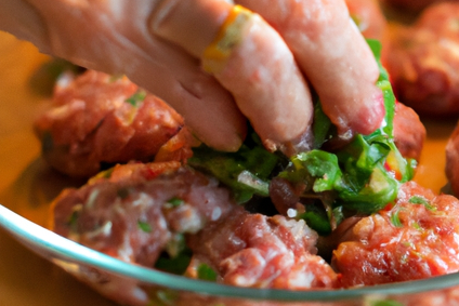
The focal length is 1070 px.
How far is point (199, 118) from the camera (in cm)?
27.4
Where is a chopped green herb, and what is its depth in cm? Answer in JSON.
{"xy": [320, 168], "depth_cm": 28.4}
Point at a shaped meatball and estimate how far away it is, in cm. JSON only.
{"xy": [415, 240], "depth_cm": 28.6}
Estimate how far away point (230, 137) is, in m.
0.279
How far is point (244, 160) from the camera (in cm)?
28.9
